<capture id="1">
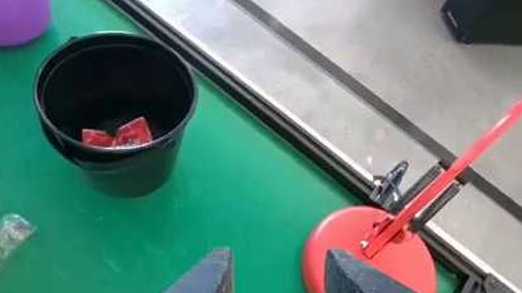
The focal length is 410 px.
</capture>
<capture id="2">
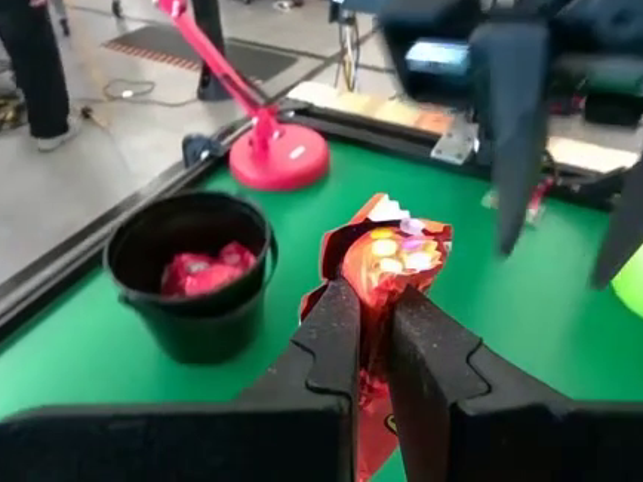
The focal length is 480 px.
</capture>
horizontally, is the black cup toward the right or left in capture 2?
Left
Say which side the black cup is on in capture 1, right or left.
Left
